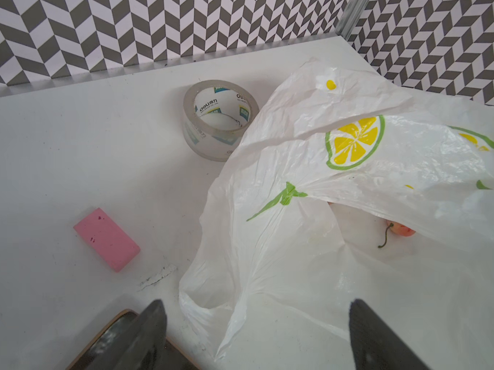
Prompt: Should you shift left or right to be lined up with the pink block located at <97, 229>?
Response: Left.

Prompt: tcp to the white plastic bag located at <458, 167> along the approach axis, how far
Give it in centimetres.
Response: 14.2 cm.

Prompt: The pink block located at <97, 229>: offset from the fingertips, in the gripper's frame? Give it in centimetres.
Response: Left: 15.0 cm / down: 7.2 cm / forward: 13.2 cm.

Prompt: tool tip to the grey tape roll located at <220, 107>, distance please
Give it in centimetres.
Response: 31.5 cm.

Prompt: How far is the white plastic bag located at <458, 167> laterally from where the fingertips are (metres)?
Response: Right: 0.202 m.

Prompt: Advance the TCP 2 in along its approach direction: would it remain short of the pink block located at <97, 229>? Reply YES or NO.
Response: YES.

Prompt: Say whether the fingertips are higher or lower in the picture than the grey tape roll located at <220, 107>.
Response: Lower.

